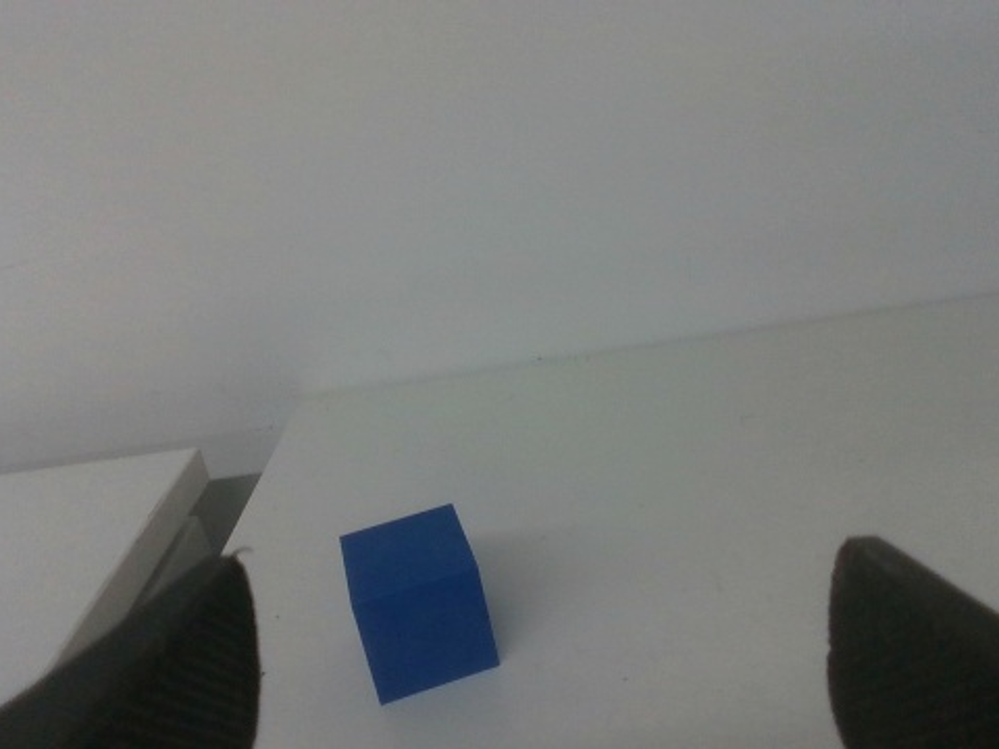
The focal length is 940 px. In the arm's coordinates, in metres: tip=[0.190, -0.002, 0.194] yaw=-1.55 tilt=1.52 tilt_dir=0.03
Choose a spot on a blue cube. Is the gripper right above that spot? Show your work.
Blue cube: pixel (417, 602)
Going straight down, the gripper lands: below the picture
Offset right in the picture ≈ -0.063 m
Offset up in the picture ≈ 0.193 m
Picture right, in the arm's axes = (cos(yaw), sin(yaw)) = (cos(-1.55), sin(-1.55)) = (0.021, -1.000)
Picture up, in the arm's axes = (-sin(yaw), cos(yaw)) = (1.000, 0.021)
Move = offset right × picture right + offset up × picture up = -0.063 × (0.021, -1.000) + 0.193 × (1.000, 0.021) = (0.192, 0.067) m
Target = tip + move = (0.190, -0.002) + (0.192, 0.067) = (0.382, 0.065) m
Distance to move = √(0.192² + 0.067²) = 0.203 m
Lined up (within 0.02 m)? 0.203 ≥ 0.02, so no
